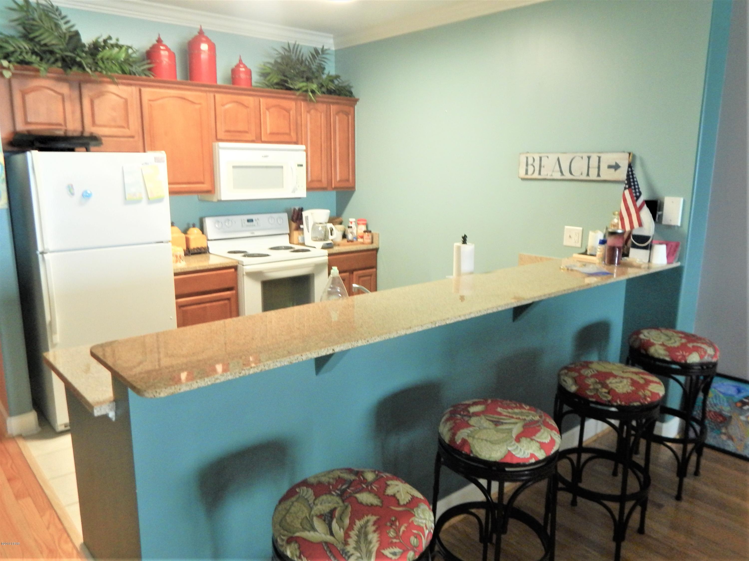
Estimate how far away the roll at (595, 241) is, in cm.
320.9
